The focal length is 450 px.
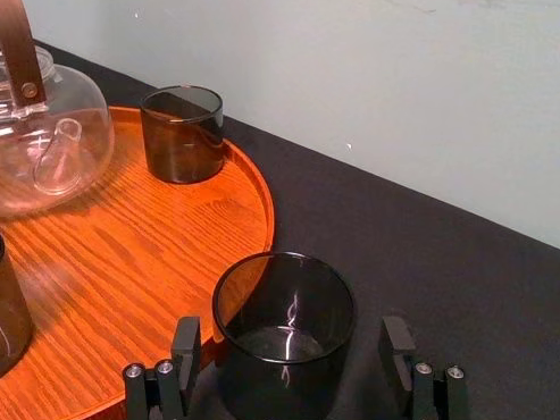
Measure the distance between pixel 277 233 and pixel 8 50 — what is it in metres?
0.205

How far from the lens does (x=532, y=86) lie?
0.984 feet

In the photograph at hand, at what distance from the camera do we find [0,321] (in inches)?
8.28

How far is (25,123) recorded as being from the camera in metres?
0.284

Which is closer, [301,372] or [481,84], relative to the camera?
[301,372]

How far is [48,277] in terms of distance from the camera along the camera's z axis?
275mm

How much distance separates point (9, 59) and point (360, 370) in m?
0.267

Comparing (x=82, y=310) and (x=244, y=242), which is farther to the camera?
(x=244, y=242)

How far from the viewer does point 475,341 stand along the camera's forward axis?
0.848 feet

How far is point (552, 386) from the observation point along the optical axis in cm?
23.8

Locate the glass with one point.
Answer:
(284, 324)

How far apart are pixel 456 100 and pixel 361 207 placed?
0.352 ft

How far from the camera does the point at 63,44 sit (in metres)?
0.611

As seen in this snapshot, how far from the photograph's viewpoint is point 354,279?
0.294 m

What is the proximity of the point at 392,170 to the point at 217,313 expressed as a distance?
9.84 inches

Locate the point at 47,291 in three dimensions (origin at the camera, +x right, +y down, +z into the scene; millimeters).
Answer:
(-139, 48, 266)

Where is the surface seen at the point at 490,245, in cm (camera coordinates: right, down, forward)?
(15.3, 2.6, 32.7)

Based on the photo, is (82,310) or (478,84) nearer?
(82,310)
